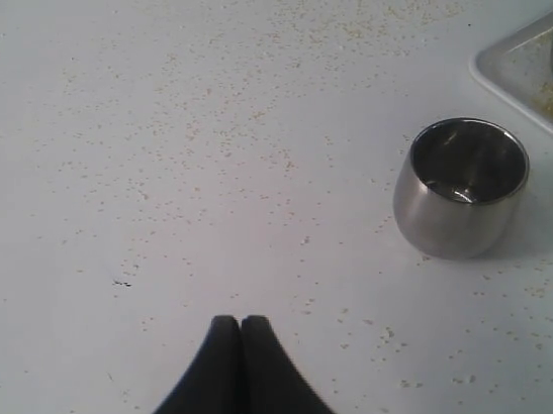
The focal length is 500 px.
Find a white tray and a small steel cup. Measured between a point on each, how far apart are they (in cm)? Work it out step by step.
White tray: pixel (513, 68), depth ≈ 42.9 cm
Small steel cup: pixel (463, 176), depth ≈ 34.1 cm
Difference across the image ≈ 12.9 cm
Depth difference = 42.9 - 34.1 = 8.8 cm
Straight-line distance = sqrt(difference across the image^2 + depth difference^2) = sqrt(12.9^2 + 8.8^2) = 15.6 cm
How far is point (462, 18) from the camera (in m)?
0.474
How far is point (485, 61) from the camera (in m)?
0.434
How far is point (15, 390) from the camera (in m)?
0.339
